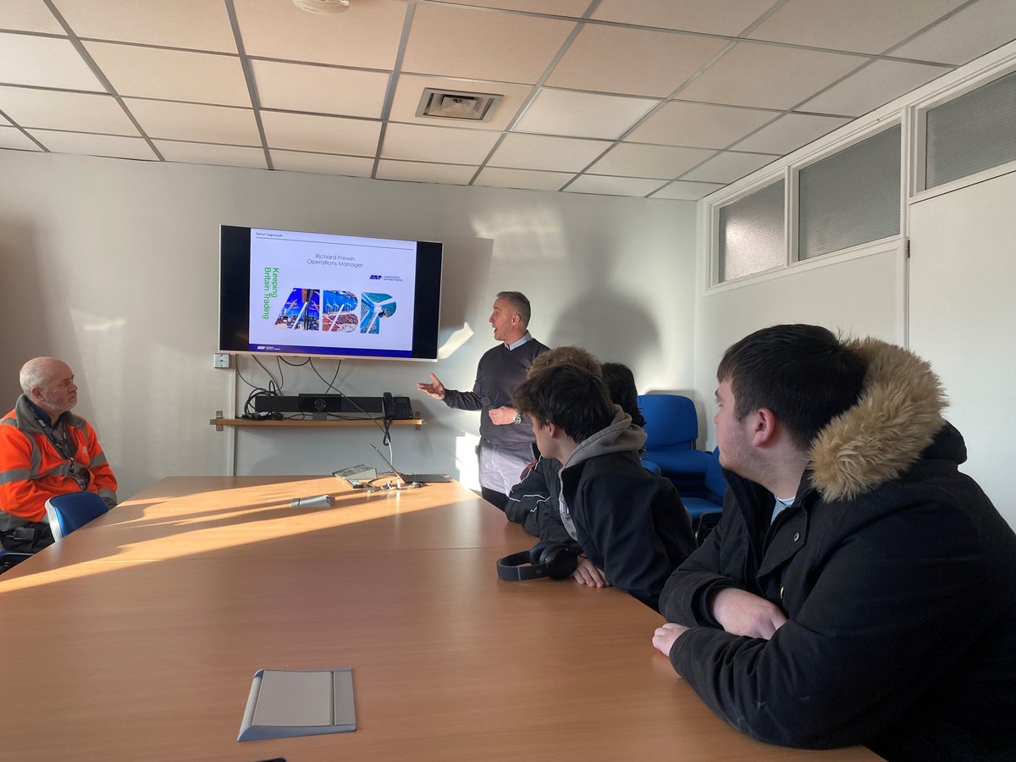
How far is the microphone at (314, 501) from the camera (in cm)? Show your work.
Opposite edges: (291, 501), (332, 501)
Real size across the view ≈ 15.7 cm
Size in pixels = 332 - 291 = 41 px
Focal length ≈ 720 px
Distance = focal length * real size / size in pixels = 720 * 15.7 / 41 = 275.7 cm
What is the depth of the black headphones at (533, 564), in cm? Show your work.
Opposite edges: (496, 563), (578, 559)
Real size across the view ≈ 19.3 cm
Size in pixels = sqrt((578 - 496)^2 + (563 - 559)^2) = 82 px
Distance = focal length * real size / size in pixels = 720 * 19.3 / 82 = 169.5 cm
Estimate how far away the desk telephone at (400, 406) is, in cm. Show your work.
Opposite edges: (382, 407), (412, 407)
Real size across the view ≈ 21.1 cm
Size in pixels = 412 - 382 = 30 px
Distance = focal length * real size / size in pixels = 720 * 21.1 / 30 = 506.4 cm
